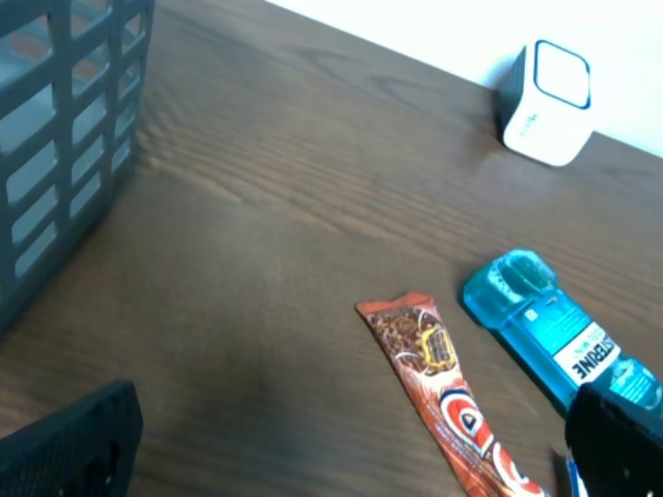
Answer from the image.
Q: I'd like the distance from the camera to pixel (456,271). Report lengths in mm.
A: around 335 mm
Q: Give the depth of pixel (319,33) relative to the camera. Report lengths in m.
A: around 0.52 m
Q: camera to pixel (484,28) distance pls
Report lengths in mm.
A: around 537 mm
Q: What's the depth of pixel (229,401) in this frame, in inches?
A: around 9 in
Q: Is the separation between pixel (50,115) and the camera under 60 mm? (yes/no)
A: no
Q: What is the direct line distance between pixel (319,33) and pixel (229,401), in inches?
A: around 17 in
